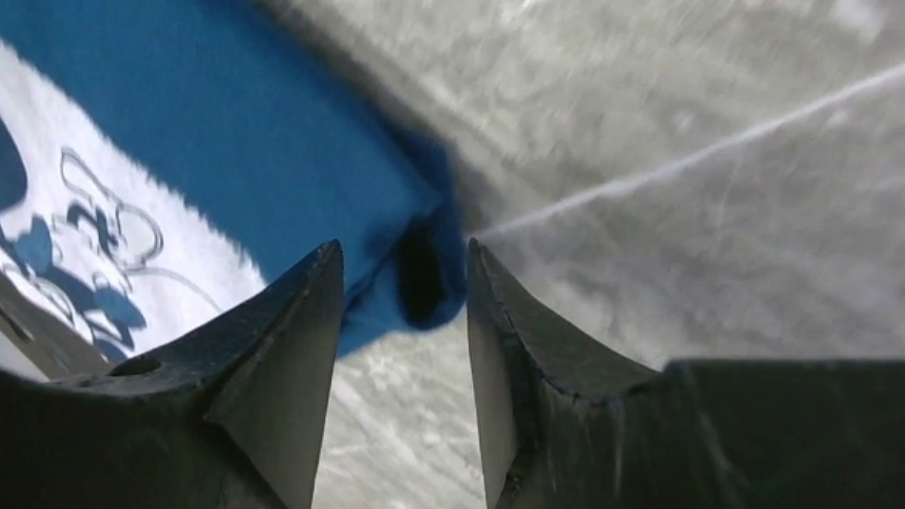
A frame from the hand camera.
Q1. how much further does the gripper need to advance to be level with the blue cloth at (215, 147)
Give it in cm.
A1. about 3.8 centimetres

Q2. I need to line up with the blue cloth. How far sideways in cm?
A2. 5.5 centimetres left

